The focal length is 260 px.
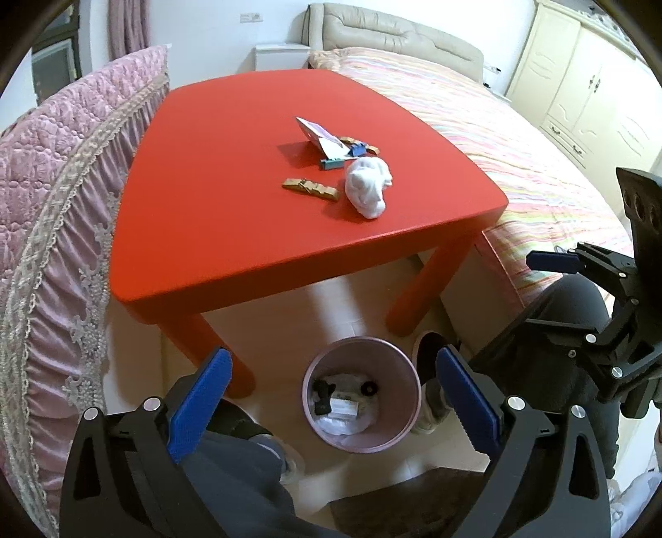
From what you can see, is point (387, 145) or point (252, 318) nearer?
point (387, 145)

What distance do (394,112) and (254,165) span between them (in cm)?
34.7

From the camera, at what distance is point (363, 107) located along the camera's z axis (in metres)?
0.421

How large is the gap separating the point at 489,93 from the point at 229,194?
7.359 ft

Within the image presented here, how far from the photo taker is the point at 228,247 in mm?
196

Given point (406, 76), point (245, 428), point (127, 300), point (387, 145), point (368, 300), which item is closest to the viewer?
point (127, 300)

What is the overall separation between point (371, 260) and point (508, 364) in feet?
0.876

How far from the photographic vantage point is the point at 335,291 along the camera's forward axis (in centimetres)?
73.6

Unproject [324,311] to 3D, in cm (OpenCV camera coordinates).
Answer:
(-2.7, 8.4, 69.8)

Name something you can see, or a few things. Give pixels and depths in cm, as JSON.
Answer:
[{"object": "round pink plastic waste bin", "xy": [361, 397], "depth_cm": 54.7}, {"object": "red table", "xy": [231, 215], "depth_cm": 21.6}]

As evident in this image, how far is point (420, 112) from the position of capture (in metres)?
0.627

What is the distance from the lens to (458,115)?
2.342 feet

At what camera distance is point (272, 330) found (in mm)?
649

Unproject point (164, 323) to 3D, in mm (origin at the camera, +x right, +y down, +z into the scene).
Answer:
(-181, 46, 227)

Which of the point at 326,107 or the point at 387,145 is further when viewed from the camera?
the point at 326,107

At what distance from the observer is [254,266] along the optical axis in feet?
0.624

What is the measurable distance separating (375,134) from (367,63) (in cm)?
117.4

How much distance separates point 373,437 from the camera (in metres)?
0.441
